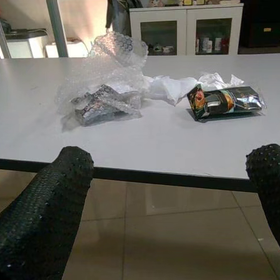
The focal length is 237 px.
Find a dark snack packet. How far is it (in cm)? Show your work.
Location: (225, 101)
Edges: (189, 103), (257, 93)
Size in the image = √((257 − 189)² + (103 − 93)²) = 69 px
Actual size ≈ 9.4 cm
Distance = focal length × actual size ÷ size in the image = 237 × 9.4 ÷ 69 = 32.3 cm
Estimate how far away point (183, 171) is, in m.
0.222
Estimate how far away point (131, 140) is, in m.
0.278
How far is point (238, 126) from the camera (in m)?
0.293
